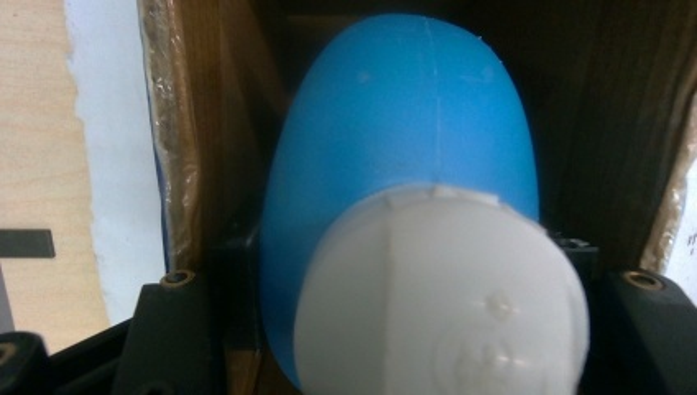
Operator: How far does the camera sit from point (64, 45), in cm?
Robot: The camera is separated from point (64, 45) by 22 cm.
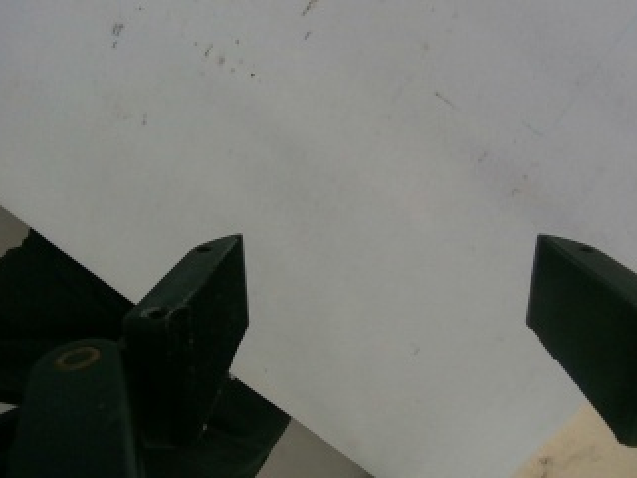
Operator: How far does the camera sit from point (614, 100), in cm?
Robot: The camera is separated from point (614, 100) by 22 cm.
